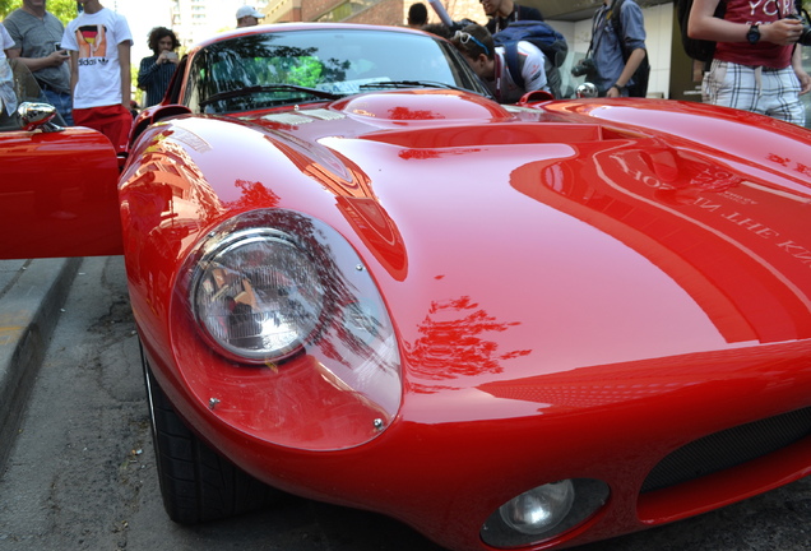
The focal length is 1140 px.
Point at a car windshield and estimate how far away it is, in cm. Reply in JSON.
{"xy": [319, 68], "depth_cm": 485.0}
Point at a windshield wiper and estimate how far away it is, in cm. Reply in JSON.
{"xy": [268, 89], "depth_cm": 474.3}
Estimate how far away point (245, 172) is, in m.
3.399
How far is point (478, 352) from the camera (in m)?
3.044
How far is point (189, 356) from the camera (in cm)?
313.4
